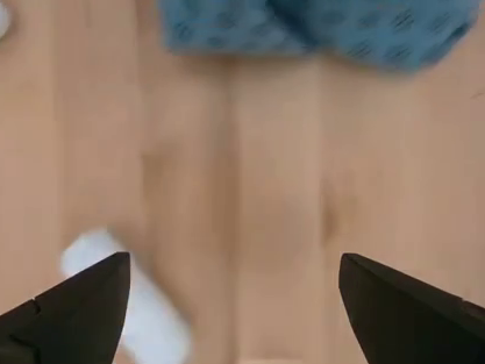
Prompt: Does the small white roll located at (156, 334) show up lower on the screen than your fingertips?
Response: yes

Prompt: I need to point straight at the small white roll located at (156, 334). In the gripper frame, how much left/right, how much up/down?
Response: 3.6 cm to the left, 7.7 cm down

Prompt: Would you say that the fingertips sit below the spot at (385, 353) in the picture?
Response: no

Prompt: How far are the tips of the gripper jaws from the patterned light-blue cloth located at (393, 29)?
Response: ~12.8 cm

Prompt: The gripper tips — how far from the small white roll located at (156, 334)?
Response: ~10.5 cm

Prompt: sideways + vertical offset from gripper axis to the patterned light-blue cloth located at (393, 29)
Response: 7.0 cm to the right, 6.9 cm up

